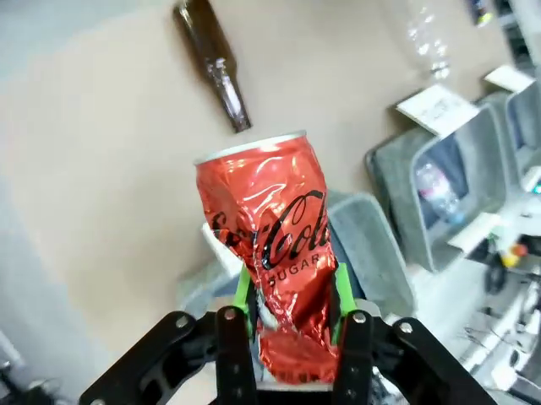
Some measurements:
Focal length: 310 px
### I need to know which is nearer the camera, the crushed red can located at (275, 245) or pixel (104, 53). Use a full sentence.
Between the crushed red can located at (275, 245) and pixel (104, 53), the one closer to the camera is the crushed red can located at (275, 245).

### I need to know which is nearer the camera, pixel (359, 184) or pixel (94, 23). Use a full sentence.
Between pixel (359, 184) and pixel (94, 23), the one closer to the camera is pixel (94, 23).

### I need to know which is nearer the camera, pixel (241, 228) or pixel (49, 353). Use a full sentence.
Between pixel (241, 228) and pixel (49, 353), the one closer to the camera is pixel (241, 228).

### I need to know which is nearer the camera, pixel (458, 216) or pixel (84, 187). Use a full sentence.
Between pixel (458, 216) and pixel (84, 187), the one closer to the camera is pixel (84, 187).

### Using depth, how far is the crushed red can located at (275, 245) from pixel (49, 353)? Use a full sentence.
The real-world distance between the crushed red can located at (275, 245) and pixel (49, 353) is approximately 449 millimetres.

